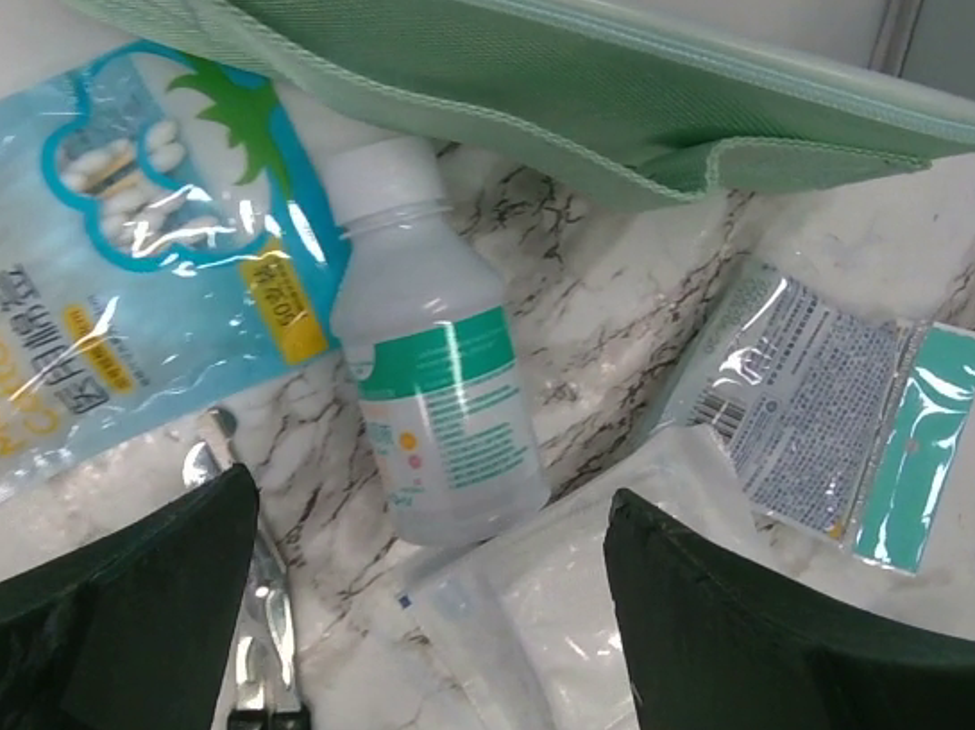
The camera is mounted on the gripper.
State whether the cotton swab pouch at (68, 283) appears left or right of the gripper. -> left
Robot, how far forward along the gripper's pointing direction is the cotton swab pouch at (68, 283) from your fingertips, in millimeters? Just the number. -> 60
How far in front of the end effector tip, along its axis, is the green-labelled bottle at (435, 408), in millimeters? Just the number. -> 29
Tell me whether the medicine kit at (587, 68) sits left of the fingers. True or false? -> False
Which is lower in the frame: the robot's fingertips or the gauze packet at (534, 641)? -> The gauze packet at (534, 641)
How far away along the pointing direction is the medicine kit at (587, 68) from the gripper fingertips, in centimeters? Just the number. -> 5.0
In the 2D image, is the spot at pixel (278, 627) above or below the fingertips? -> Below
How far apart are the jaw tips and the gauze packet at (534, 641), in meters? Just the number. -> 0.085
